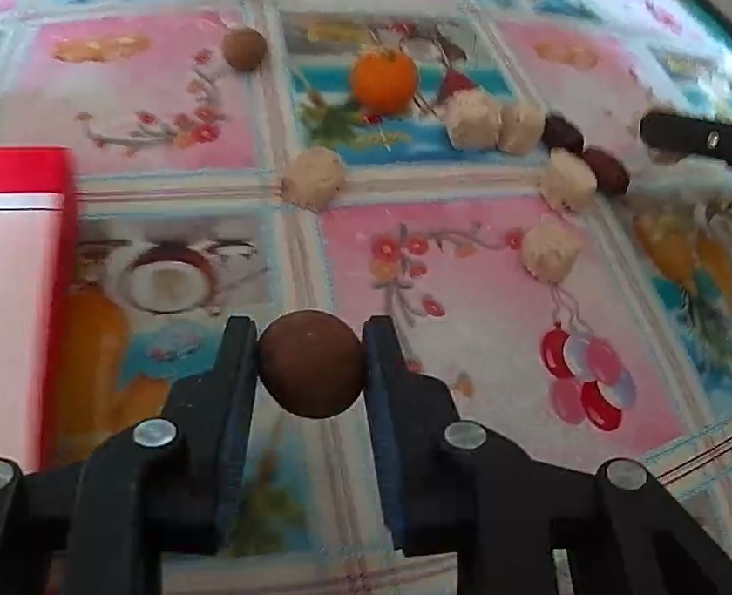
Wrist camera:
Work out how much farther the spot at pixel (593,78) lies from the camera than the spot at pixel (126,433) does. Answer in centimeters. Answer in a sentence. The range offset of the spot at pixel (593,78) beyond the spot at pixel (126,433) is 22.9 cm.
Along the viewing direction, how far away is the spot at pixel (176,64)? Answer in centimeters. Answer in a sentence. From the lens, the spot at pixel (176,64) is about 23.9 cm away.
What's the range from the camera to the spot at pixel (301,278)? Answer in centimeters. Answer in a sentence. The scene depth at the spot at pixel (301,278) is 19.1 cm.
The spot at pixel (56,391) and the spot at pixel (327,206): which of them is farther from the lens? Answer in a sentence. Of the spot at pixel (56,391) and the spot at pixel (327,206), the one sitting further away is the spot at pixel (327,206).
